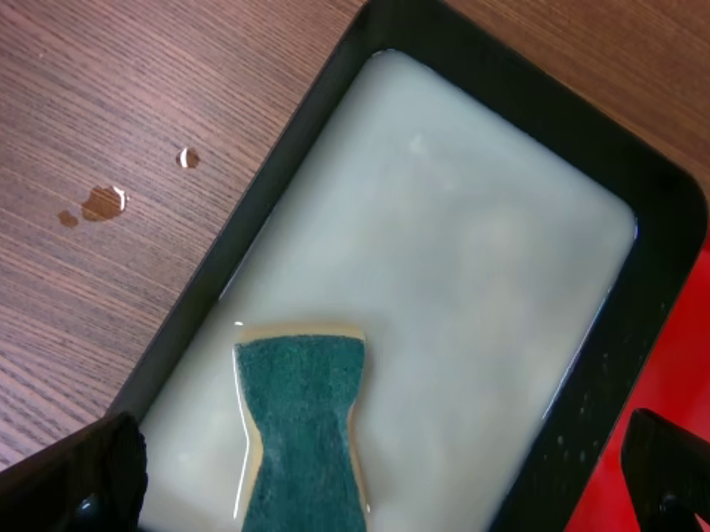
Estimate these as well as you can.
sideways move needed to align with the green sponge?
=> Left by 3.4 cm
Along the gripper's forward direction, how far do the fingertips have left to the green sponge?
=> 8.8 cm
